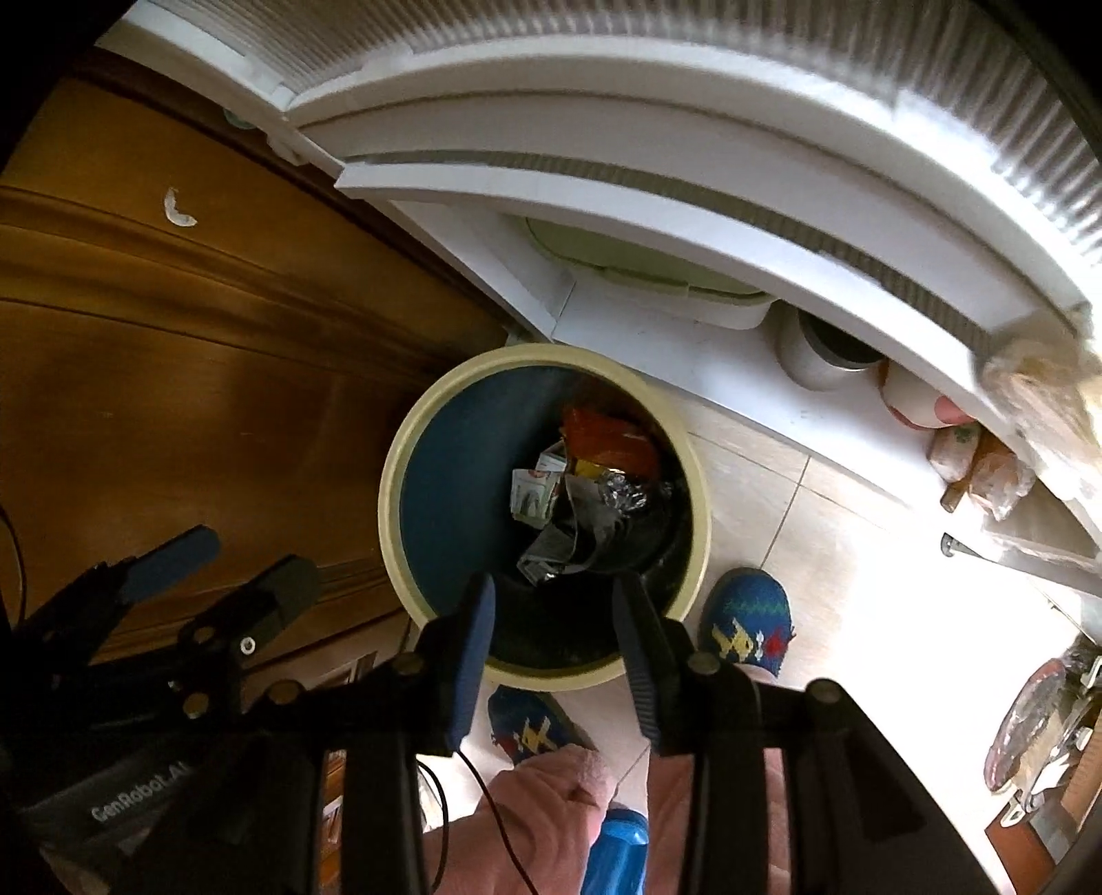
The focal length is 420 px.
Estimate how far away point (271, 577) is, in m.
0.088
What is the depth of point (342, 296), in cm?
23.5
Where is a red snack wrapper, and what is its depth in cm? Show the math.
Location: (607, 438)
Edges: (561, 428), (657, 454)
Span in pixels = √((657 − 561)² + (454 − 428)²) = 99 px
Physical span ≈ 9.5 cm
Depth = focal length × physical span / span in pixels = 420 × 9.5 / 99 = 40.3 cm
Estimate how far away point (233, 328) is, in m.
0.171
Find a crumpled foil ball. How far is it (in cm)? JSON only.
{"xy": [627, 493], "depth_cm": 37.6}
